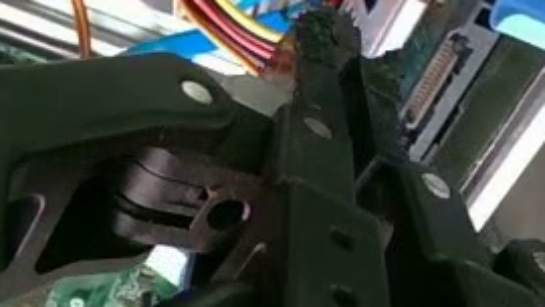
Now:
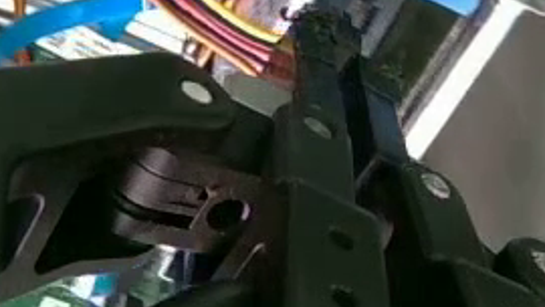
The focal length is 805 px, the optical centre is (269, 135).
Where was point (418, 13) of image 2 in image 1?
[510, 53]
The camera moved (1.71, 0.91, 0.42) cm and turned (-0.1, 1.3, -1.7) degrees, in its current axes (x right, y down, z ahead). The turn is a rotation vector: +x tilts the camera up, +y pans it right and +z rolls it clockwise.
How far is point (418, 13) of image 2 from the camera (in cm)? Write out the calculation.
Same point in image 1: (510, 53)
Lens distortion: small
With the camera's turn undone = (510, 53) rotated by (0.1, -1.3, 1.7) degrees = (493, 59)
Shift in x = 493 - 418 = 75 px
Pixels from centre = 493 - 269 = 224 px
Depth = (focal length * move right - pixels from centre * move ahead) / shift = (805 * 1.71 - 224 * 0.42) / 75 = (1376.55 - 94.08) / 75 = 1282.47 / 75 = 17.1 cm
